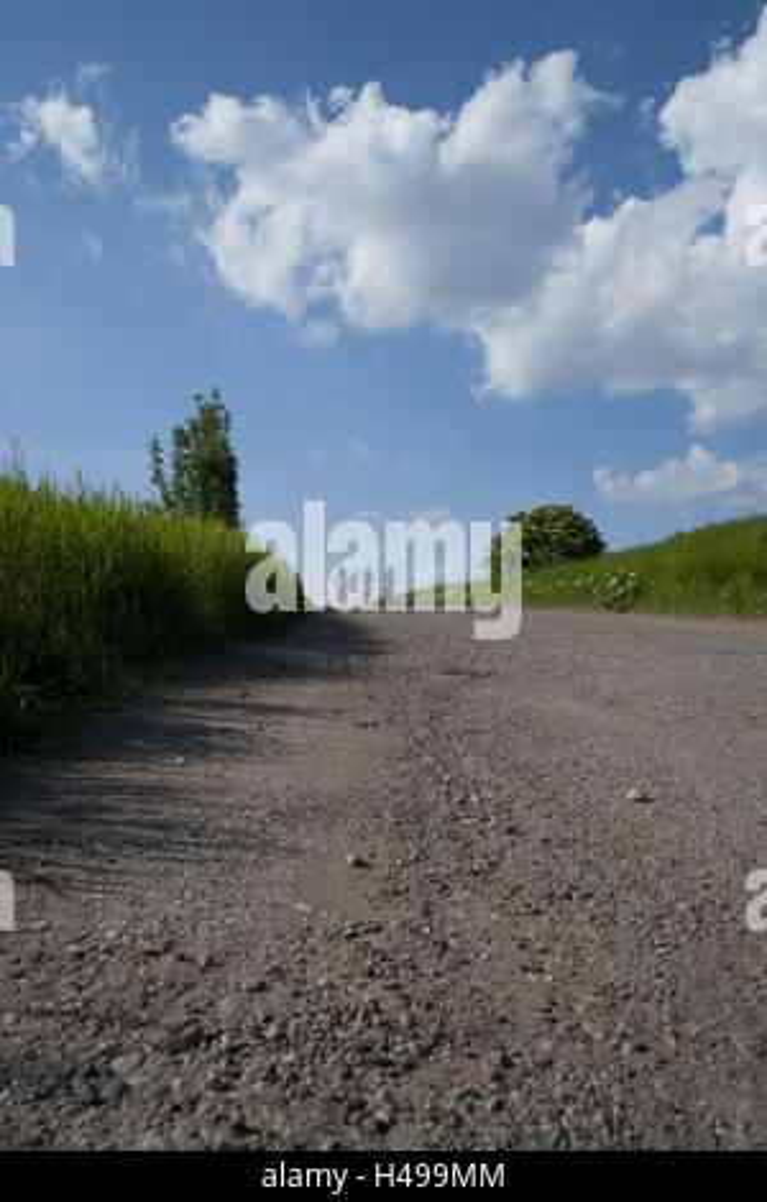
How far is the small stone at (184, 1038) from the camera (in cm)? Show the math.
Edges: (164, 1044), (205, 1033)
True size ≈ 8.4 cm
Size in pixels = √((205 − 164)² + (1044 − 1033)²) = 42 px
Focal length ≈ 730 px
Distance from the camera = focal length × true size ÷ size in pixels = 730 × 8.4 ÷ 42 = 146.0 cm
